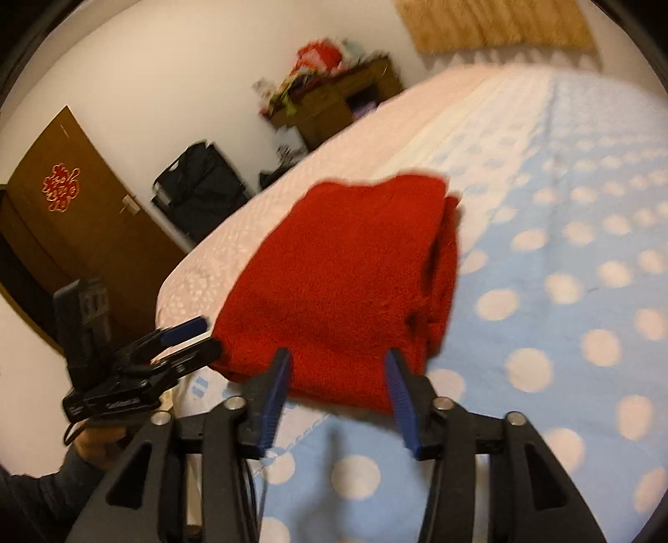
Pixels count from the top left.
Is the surface at (155, 157) nearer the camera than the surface at (376, 432), or is it the reverse? Answer: The surface at (376, 432)
How far off is the surface at (179, 127) from whoever took this picture? Answer: 1.35 metres
Does the gap between the lens and the surface at (473, 249) exceed 0.3 metres? (yes/no) Answer: No
How far away does the surface at (258, 81) sit from the point where this was shot? Answer: 1.43 metres
